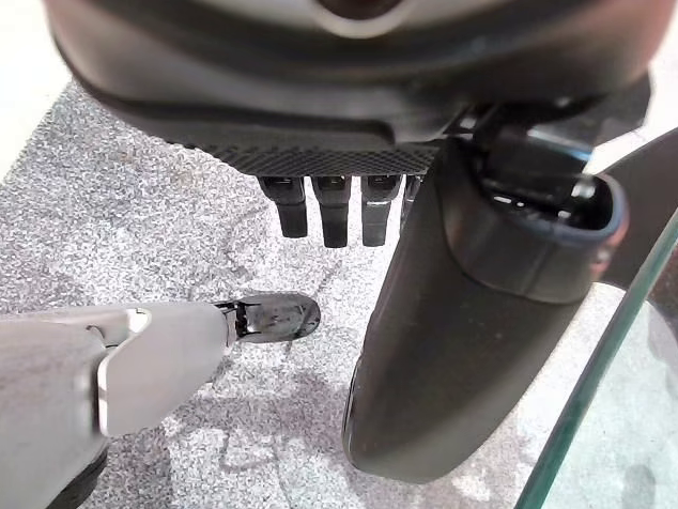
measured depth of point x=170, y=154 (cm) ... 49.3
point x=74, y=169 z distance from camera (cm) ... 46.5
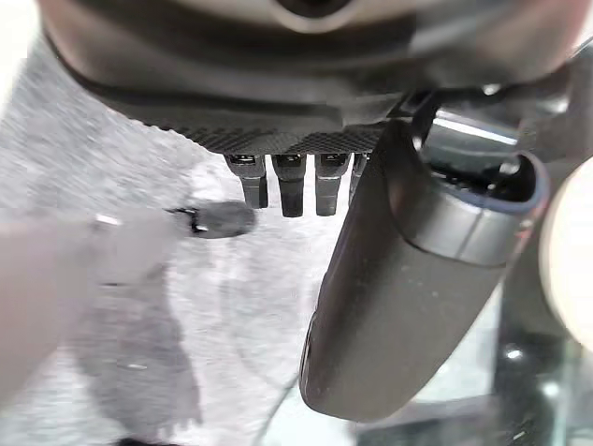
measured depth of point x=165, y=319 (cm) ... 54.3
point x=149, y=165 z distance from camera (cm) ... 53.4
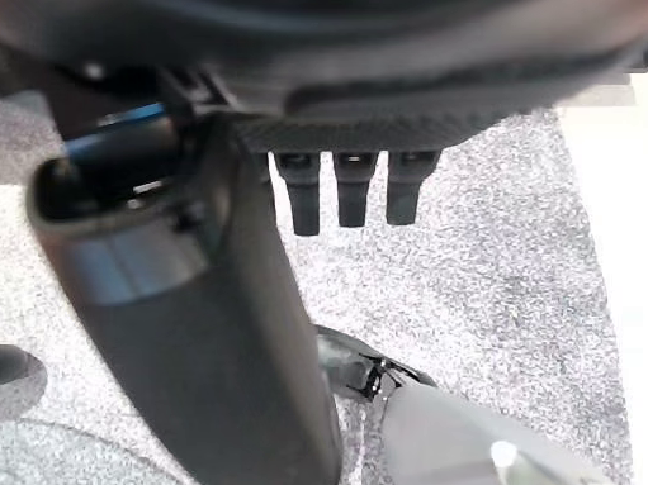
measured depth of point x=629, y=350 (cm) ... 46.5
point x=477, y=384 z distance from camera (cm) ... 44.0
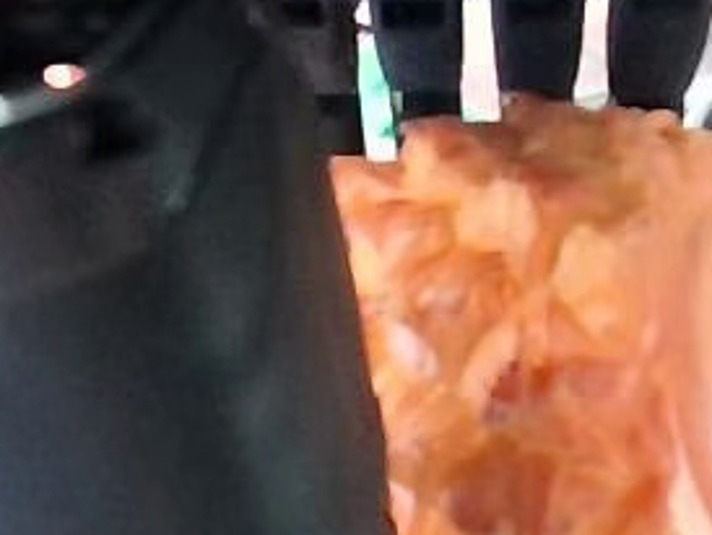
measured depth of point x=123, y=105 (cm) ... 5.0
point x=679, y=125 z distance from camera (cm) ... 10.6
